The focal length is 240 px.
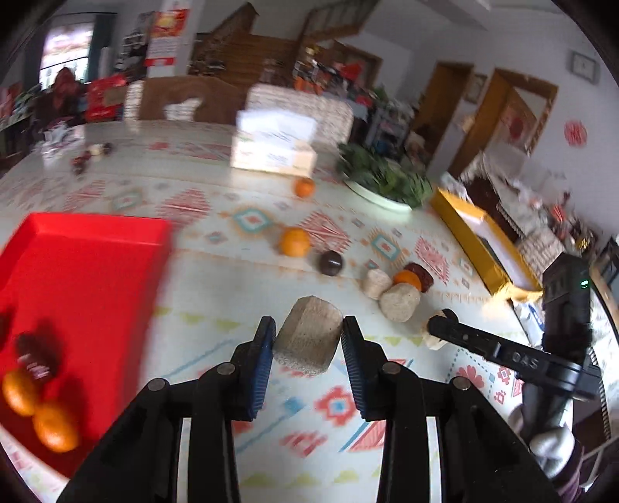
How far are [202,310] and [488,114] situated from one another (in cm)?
314.7

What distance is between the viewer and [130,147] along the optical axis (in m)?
0.35

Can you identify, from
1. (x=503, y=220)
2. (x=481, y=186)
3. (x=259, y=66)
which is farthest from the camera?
(x=259, y=66)

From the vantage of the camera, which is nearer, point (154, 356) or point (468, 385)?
point (468, 385)

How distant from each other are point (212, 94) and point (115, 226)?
74.3 centimetres

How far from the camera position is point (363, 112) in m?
2.40

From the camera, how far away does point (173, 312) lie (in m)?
0.17

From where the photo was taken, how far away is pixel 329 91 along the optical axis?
2.30 metres

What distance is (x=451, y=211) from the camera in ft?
1.48

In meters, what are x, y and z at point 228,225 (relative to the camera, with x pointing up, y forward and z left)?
(0.041, 0.265, 0.094)

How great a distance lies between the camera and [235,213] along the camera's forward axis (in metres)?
0.28

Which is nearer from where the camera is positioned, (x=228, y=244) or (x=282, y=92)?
(x=228, y=244)

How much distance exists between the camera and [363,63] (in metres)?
3.31

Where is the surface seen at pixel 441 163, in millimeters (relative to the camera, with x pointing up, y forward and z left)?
(1267, 2556, -1718)

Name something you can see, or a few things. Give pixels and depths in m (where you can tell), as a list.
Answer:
- pale beige block [308, 339]: 0.111 m
- red tray [77, 279]
- patterned tablecloth [217, 310]: 0.186 m

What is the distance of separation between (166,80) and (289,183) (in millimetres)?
747

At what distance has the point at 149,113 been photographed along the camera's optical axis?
0.60 m

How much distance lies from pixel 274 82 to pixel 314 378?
352.6 centimetres
